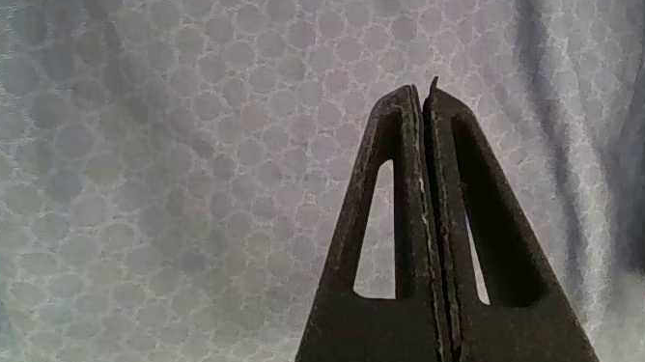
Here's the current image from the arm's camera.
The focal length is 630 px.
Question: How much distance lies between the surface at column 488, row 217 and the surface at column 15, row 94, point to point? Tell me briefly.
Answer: The distance is about 9.5 cm.

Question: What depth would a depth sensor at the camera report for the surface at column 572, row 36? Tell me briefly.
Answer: I'd estimate 19.1 cm.

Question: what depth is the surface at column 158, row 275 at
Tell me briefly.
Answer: Its depth is about 15.9 cm.

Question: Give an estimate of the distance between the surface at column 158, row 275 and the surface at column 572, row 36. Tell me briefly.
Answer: About 14.1 cm, straight-line.

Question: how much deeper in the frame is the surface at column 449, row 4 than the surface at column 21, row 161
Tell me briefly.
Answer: I'd say 3.5 cm.

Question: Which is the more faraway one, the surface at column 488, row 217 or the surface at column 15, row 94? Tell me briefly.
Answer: The surface at column 15, row 94 is deeper.

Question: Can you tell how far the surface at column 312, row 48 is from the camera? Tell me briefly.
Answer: The surface at column 312, row 48 sits about 15.8 cm away.

